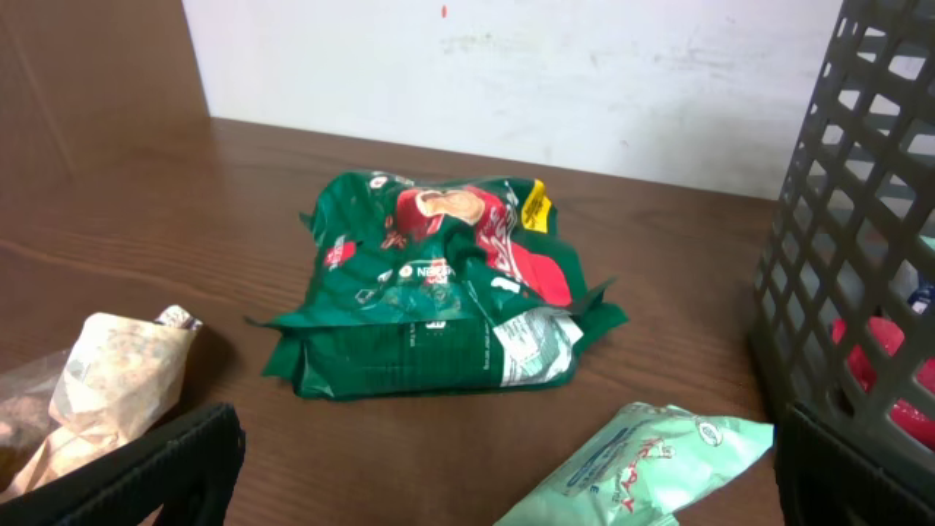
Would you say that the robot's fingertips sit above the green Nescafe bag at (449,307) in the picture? Nope.
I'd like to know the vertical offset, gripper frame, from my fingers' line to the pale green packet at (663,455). Seen from the wrist camera, the pale green packet at (663,455) sits off the gripper axis vertically, at 10.0 cm down.
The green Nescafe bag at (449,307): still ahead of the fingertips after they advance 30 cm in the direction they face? nope
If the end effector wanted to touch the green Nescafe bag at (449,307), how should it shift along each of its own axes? The fingertips will meet the green Nescafe bag at (449,307) after a gripper-frame move of 1.2 cm to the left, 7.1 cm down and 16.5 cm forward.
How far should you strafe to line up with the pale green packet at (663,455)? Measured sideways from the fingers, the position of the pale green packet at (663,455) is 8.8 cm to the right.
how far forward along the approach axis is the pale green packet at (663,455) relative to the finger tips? Depth-wise, along the approach, the pale green packet at (663,455) lies in front of the fingers by 8.4 cm.
